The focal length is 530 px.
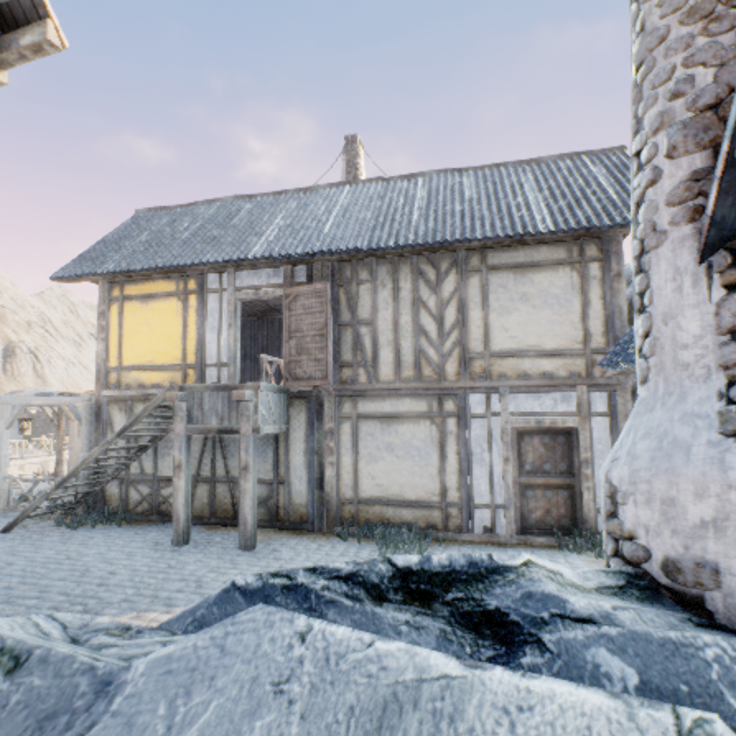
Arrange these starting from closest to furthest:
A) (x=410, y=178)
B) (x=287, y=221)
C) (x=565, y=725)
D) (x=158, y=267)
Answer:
(x=565, y=725)
(x=158, y=267)
(x=287, y=221)
(x=410, y=178)

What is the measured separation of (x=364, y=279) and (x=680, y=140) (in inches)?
332

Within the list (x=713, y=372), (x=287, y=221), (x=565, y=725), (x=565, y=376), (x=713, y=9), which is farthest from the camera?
(x=287, y=221)

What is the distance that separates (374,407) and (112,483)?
21.6 feet

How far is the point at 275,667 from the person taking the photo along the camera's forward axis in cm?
189

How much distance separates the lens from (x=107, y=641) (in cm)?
254

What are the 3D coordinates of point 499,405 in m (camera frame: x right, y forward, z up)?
(2.51, 10.74, -0.73)

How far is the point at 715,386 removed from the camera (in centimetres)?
298

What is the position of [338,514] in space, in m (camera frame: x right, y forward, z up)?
(-0.69, 11.06, -3.05)

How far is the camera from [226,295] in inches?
472

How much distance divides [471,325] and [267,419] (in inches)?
178

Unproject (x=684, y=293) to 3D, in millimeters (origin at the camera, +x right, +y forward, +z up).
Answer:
(1729, 3151, 418)

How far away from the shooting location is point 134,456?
465 inches

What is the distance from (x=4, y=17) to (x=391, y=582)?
25.8 feet

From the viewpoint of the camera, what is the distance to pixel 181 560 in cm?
866

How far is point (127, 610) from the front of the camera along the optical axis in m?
6.36

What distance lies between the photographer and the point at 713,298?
303 cm

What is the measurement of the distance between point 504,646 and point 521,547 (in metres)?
8.00

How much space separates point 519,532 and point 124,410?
30.0 ft

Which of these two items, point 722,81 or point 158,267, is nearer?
point 722,81

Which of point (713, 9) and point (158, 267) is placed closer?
point (713, 9)

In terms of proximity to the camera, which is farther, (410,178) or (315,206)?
(410,178)

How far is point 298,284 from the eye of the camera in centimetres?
1166
